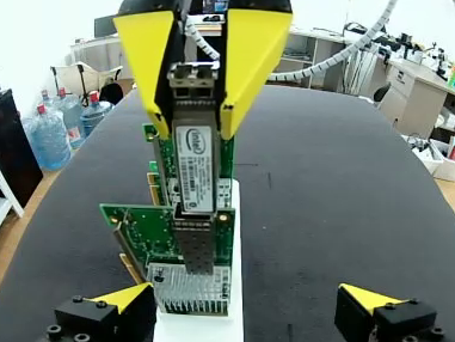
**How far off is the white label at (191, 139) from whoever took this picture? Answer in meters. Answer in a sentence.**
From the viewpoint of this photo, the white label at (191, 139) is 0.084 m away.

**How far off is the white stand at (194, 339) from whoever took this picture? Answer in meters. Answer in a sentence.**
From the viewpoint of this photo, the white stand at (194, 339) is 0.192 m away.

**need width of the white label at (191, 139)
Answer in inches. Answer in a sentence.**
From the image, the width of the white label at (191, 139) is estimated at 0.5 in.

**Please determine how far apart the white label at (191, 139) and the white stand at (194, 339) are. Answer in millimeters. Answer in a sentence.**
The white stand at (194, 339) lies at a distance from the white label at (191, 139) of about 183 mm.

